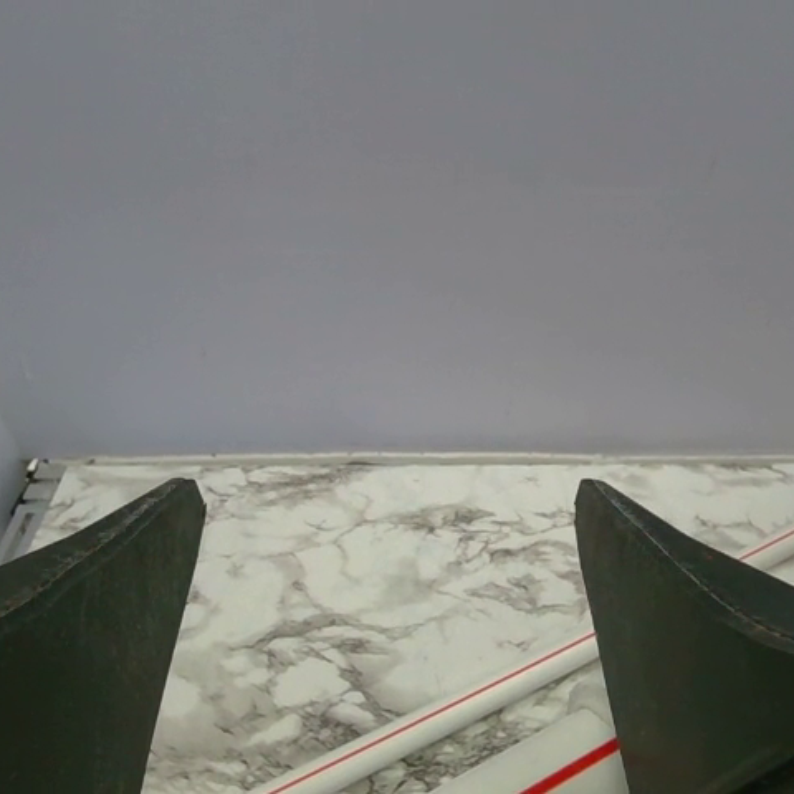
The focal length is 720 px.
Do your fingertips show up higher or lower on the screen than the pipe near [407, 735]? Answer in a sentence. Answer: The fingertips are higher in the shot.
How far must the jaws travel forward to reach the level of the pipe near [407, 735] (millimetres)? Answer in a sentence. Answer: Ignoring sideways offset, the pipe near [407, 735] is ahead of the fingertips along the gripper's axis by 66 millimetres.
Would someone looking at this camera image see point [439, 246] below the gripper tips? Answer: No.
